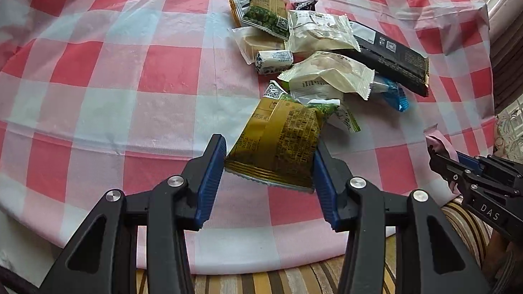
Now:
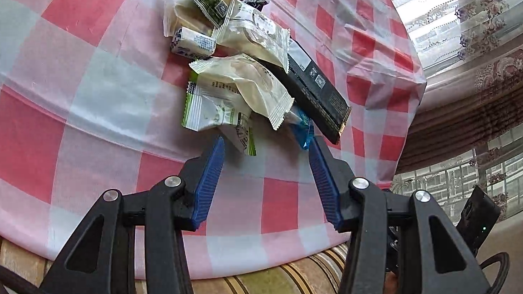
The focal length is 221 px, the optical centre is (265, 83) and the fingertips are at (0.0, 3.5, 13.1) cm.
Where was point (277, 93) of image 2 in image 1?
[358, 70]
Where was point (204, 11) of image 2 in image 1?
[270, 32]
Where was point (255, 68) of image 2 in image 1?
[332, 58]
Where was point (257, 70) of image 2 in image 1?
[334, 58]
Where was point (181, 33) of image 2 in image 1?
[260, 57]
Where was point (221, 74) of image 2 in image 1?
[306, 74]
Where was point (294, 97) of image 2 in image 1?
[374, 69]
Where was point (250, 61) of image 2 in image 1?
[325, 54]
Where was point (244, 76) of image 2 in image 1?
[325, 68]
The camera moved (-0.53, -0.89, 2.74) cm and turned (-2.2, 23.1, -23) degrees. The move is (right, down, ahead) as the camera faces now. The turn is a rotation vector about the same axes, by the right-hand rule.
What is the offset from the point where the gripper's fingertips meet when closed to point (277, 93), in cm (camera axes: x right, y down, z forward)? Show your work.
Match in image 1: (358, 70)
Lens distortion: too large to triangulate
Estimated depth ≈ 18.1 cm
Right of the camera = (x − centre x) × depth / focal length = (277 − 265) × 18.1 / 221 = 1.0 cm
Down from the camera = (y − centre y) × depth / focal length = (93 − 83) × 18.1 / 221 = 0.8 cm
Offset = (right, down, depth) − fingertips = (1.0, 0.8, 18.1) − (0.0, 3.5, 13.1) = (1.0, -2.7, 5.0) cm
Between the fingers? no
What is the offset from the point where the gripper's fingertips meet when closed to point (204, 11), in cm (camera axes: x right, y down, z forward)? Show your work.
Match in image 1: (270, 32)
Lens distortion: small
Without the rotation = (270, 32) rotated by (2.2, -23.1, 23) degrees = (202, 8)
Shift in y = 8 − 11 = -3 px, too small to triangulate
Estimated depth ≈ 17.8 cm
Right of the camera ≈ -5.2 cm
Down from the camera ≈ -6.2 cm
Offset = (right, down, depth) − fingertips = (-5.2, -6.2, 17.8) − (0.0, 3.5, 13.1) = (-5.2, -9.7, 4.7) cm
Between the fingers? no
